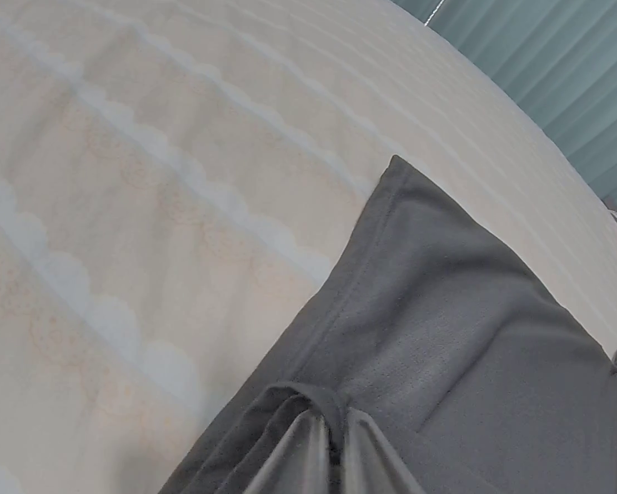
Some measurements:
Looking at the point at (403, 390) and the point at (329, 143), the camera sits closer to the point at (403, 390).
Out of the point at (355, 140) and the point at (387, 336), closest to the camera is the point at (387, 336).
In the real scene, the point at (329, 143) and the point at (387, 336) are separated by 14 centimeters, point to point.
The point at (263, 137) lies at a distance from the point at (403, 390) of about 16 centimeters.
The distance between the camera and the point at (385, 303) comes out to 13 centimeters.
